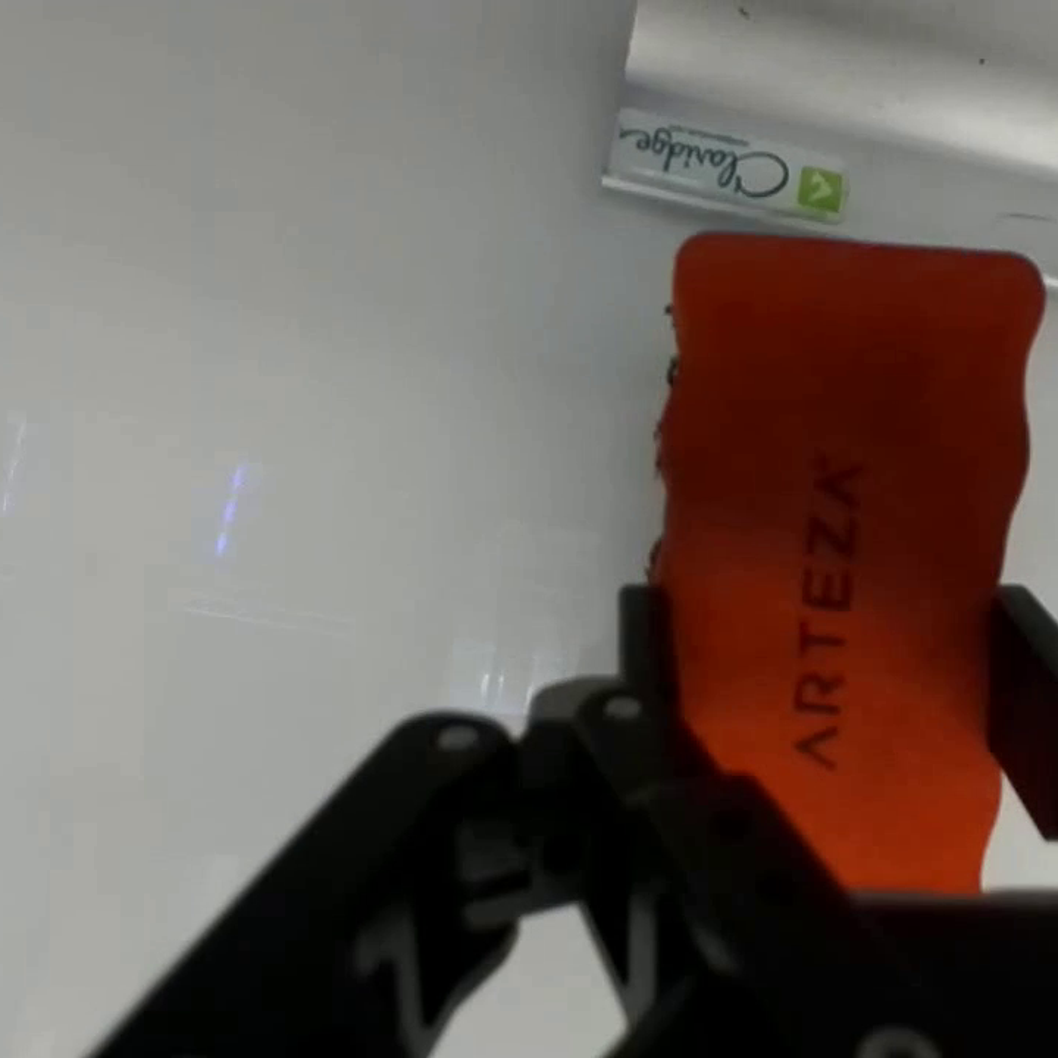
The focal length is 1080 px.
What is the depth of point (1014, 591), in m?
0.16
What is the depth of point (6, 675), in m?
0.25
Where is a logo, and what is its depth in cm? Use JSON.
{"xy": [748, 171], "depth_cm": 22.5}
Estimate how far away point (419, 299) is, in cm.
23.7
